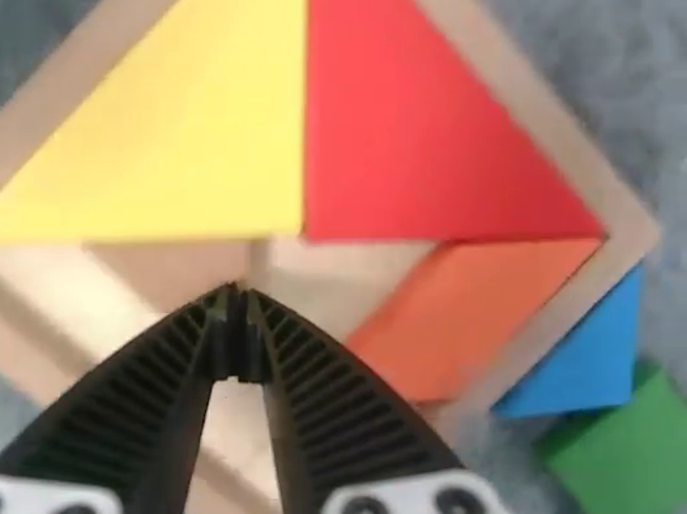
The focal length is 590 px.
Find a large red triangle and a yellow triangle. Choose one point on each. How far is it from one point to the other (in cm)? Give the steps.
Large red triangle: pixel (418, 157), depth ~ 12.1 cm
Yellow triangle: pixel (183, 149), depth ~ 11.5 cm
Offset in the image plane ~ 4.7 cm
Depth offset = 12.1 - 11.5 = 0.6 cm
Total distance = sqrt(offset in the image plane**2 + depth offset**2) = sqrt(4.7**2 + 0.6**2) = 4.7 cm
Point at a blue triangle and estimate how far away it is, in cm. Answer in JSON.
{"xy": [587, 372], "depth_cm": 13.8}
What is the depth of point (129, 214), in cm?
11.6
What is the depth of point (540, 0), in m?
0.130
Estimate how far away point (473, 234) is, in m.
0.126
